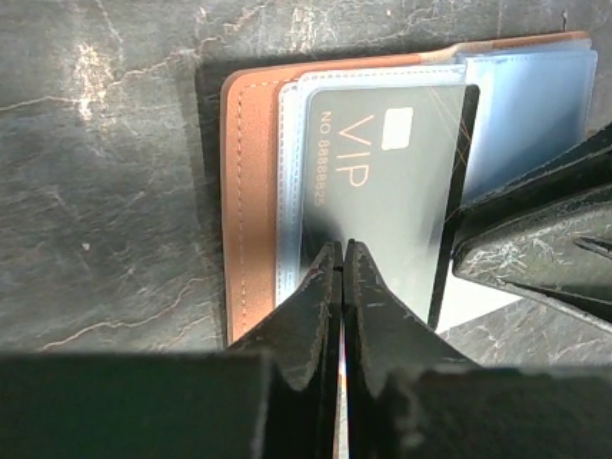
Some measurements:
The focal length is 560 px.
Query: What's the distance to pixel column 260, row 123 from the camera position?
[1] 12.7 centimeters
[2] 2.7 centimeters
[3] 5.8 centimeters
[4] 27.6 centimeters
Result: 1
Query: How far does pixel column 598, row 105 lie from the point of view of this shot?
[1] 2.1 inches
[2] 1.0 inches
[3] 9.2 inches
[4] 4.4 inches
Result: 3
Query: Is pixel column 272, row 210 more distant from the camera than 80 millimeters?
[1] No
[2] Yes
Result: 2
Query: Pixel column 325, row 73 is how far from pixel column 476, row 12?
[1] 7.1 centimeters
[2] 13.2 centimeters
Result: 1
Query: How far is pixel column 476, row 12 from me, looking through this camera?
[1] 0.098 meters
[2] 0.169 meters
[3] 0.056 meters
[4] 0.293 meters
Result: 2
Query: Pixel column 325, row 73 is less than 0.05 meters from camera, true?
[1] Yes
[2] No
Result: 2
